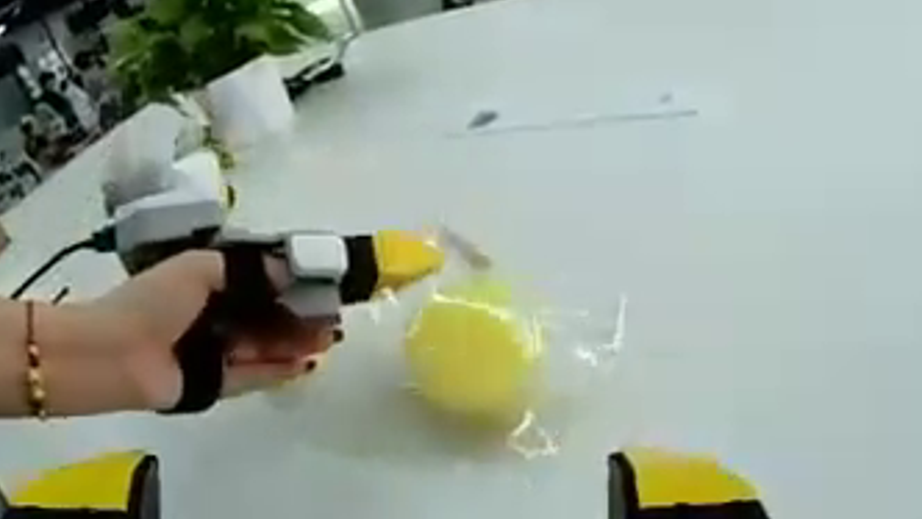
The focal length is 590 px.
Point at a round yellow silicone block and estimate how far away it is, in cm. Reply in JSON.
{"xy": [473, 345], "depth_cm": 28.4}
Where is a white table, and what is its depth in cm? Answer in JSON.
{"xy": [826, 101], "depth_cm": 39.9}
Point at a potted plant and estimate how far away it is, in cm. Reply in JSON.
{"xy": [209, 26], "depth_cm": 82.6}
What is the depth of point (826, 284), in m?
0.263
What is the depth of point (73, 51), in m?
5.538
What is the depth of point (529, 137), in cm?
57.3
